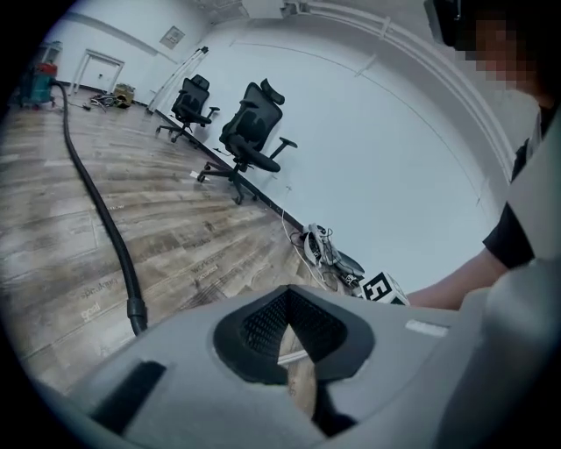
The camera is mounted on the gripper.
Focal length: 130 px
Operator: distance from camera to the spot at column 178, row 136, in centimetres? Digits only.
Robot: 129
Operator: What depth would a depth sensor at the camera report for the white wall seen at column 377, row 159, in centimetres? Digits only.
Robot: 120
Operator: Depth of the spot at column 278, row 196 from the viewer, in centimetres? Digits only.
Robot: 158
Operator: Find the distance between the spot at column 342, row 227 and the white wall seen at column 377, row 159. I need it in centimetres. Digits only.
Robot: 87
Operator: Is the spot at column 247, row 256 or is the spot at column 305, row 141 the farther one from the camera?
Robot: spot at column 305, row 141
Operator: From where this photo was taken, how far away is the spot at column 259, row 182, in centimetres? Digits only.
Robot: 160
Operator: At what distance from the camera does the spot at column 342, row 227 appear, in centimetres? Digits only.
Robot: 145
